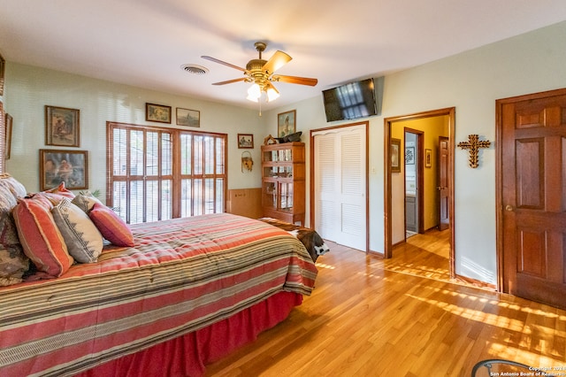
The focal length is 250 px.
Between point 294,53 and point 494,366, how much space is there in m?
3.17

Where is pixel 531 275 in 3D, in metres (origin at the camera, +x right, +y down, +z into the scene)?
(2.43, 0.85, 2.44)

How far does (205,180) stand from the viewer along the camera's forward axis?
4742mm

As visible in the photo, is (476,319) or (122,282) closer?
(122,282)

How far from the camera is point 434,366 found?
1.62m

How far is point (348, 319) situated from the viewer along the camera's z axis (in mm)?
2156

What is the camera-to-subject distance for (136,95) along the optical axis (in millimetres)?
3939

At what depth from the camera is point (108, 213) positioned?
1812 mm

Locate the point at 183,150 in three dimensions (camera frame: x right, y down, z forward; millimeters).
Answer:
(-1782, -673, 4469)

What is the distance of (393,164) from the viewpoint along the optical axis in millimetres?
4098

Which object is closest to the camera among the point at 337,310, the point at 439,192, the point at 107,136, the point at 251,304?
the point at 251,304

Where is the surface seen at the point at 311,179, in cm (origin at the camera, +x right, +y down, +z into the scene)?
(54, -17, 468)

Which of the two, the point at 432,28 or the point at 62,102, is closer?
the point at 432,28

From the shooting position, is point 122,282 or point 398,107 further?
point 398,107

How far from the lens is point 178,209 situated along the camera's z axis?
441 cm

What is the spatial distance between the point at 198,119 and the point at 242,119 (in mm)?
947

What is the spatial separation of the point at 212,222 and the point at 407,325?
1.97 metres

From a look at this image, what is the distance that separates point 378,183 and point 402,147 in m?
1.09

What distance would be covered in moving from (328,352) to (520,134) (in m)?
2.74

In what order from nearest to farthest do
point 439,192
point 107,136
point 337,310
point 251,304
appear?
point 251,304
point 337,310
point 107,136
point 439,192

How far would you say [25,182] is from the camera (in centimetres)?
315

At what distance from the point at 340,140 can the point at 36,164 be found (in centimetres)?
429

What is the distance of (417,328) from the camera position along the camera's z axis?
2.02 meters
